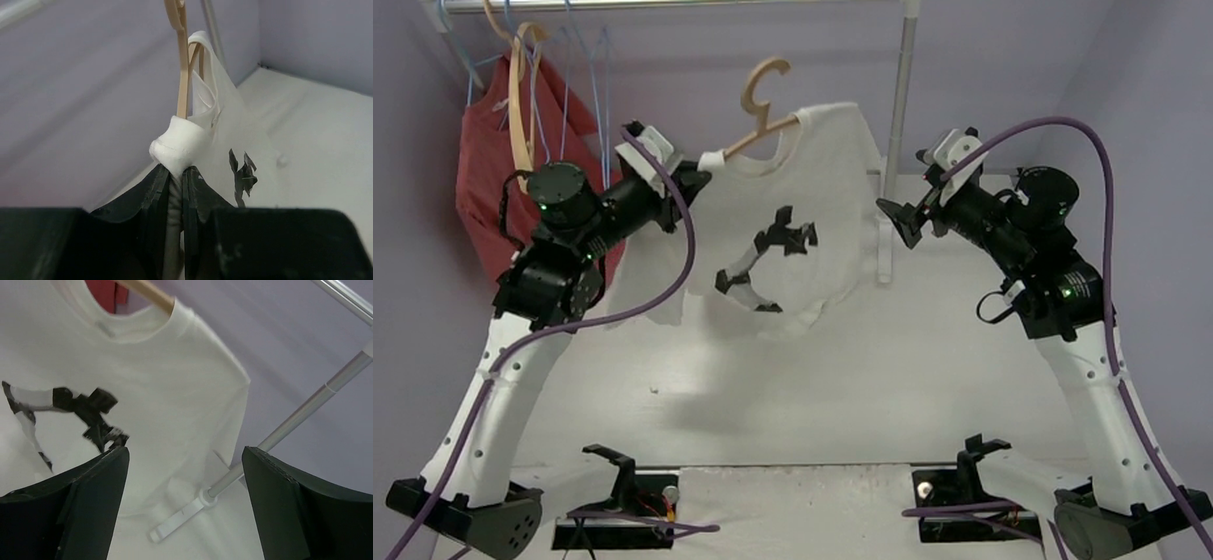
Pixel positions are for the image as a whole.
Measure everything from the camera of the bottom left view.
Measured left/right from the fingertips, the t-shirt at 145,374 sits 53mm left.
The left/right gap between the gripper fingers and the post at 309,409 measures 195mm right.
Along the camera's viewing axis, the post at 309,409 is 358mm out.
